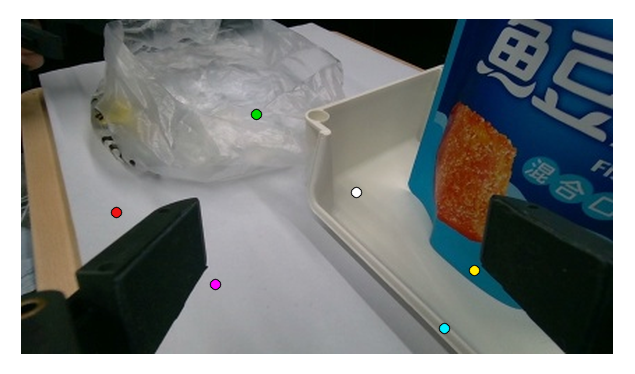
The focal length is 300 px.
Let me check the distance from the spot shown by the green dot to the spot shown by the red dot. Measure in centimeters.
14.7 centimetres.
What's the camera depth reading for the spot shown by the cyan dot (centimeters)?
18.7 centimetres.
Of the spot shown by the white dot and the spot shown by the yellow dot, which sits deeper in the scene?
The spot shown by the white dot.
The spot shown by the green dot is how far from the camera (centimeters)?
27.5 centimetres.
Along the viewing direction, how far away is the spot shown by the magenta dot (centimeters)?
21.7 centimetres.
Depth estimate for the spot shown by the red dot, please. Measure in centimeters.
25.9 centimetres.
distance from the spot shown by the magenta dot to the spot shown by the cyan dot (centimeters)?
15.6 centimetres.
